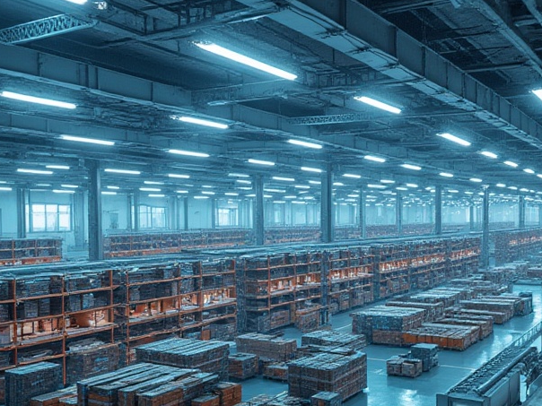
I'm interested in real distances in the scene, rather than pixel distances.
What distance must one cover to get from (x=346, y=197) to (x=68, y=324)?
47431mm

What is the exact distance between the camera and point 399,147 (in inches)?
1009

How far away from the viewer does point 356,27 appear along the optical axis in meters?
9.37

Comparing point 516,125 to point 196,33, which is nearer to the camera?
point 196,33

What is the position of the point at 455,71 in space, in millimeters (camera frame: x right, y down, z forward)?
(4318, -3046, 13507)

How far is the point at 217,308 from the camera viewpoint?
21637 mm

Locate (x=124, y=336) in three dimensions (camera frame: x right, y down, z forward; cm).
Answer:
(-443, 411, 1777)

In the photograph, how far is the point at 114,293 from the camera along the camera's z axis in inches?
696

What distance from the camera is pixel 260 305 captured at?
2251 centimetres

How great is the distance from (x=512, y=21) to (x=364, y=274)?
68.3 ft

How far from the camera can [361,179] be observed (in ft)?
126

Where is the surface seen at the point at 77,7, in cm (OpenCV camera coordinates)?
(-268, -272, 863)

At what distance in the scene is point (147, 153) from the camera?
84.8ft

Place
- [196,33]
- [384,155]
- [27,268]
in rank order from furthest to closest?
[384,155]
[27,268]
[196,33]

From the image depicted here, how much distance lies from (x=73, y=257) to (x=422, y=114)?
30.4 metres

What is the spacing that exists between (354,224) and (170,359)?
212ft

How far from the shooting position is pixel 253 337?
17.6 m

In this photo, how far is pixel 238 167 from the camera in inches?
1189

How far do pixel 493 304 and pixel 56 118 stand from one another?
62.3ft

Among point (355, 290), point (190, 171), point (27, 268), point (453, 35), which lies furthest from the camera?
point (190, 171)

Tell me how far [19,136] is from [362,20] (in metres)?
15.7

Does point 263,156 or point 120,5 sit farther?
point 263,156

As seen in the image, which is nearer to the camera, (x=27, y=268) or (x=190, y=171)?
(x=27, y=268)
